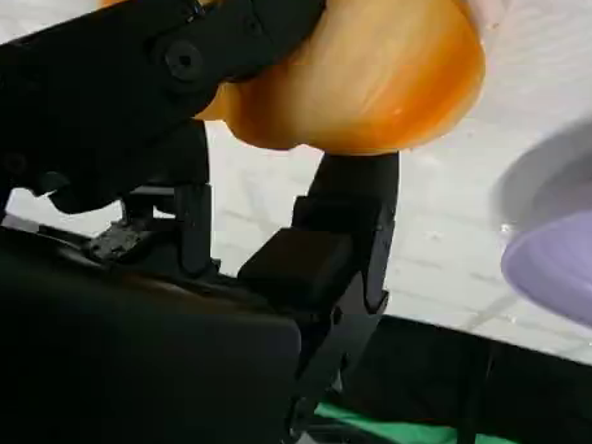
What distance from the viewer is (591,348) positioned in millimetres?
392

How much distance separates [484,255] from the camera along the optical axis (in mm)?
264

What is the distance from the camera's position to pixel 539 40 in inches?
4.69

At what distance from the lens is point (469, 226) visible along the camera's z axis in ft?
0.771

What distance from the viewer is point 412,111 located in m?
0.115

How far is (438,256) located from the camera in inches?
11.29

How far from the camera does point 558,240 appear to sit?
0.200 m

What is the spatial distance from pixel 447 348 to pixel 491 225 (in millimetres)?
525

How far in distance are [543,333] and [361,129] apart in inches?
13.38

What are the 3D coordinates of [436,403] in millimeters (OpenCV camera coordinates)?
(191, 246, 698)

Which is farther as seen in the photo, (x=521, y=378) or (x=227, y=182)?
(x=521, y=378)

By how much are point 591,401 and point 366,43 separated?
2.500 ft

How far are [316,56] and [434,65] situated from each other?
1.06 inches

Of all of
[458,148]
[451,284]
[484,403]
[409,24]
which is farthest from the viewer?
[484,403]

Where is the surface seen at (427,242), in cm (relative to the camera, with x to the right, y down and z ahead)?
(7.0, 1.0, 26.9)

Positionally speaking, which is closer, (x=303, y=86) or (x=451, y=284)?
(x=303, y=86)

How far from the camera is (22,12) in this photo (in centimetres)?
17.4

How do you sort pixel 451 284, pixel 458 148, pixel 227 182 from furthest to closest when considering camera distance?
pixel 451 284
pixel 227 182
pixel 458 148

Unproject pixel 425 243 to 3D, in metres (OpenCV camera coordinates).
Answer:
(0.069, 0.011, 0.272)

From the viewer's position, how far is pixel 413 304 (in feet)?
1.339

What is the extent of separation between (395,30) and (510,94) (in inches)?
2.04

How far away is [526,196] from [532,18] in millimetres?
94

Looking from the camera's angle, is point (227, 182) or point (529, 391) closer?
point (227, 182)
